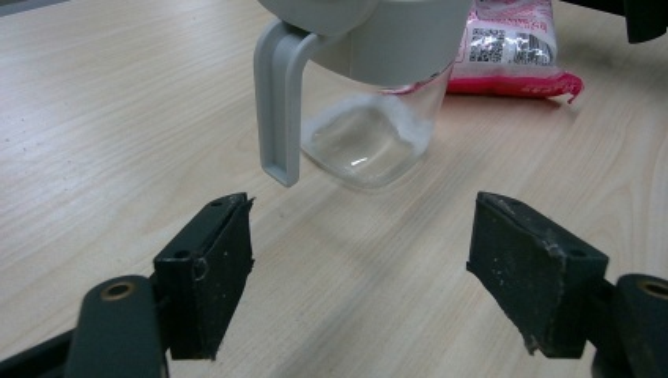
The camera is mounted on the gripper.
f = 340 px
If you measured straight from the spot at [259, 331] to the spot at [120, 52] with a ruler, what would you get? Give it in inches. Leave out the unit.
11.3
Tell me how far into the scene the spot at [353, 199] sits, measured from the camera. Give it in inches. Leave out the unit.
7.6
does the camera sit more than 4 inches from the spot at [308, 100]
yes
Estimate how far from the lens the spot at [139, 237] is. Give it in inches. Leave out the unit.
6.7
